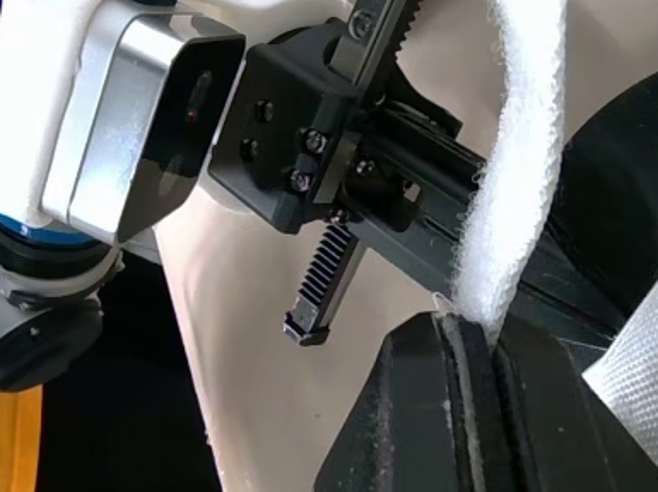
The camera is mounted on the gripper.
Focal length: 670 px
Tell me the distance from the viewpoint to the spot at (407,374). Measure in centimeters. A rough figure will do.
Roughly 7 cm.
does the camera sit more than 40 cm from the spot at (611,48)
No.
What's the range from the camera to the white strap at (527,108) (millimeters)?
Roughly 76 mm from the viewpoint.
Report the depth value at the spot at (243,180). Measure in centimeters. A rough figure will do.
Roughly 16 cm from the viewpoint.
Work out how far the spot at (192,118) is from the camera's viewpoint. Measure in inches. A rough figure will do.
Approximately 5 in.
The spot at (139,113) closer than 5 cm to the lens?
No.
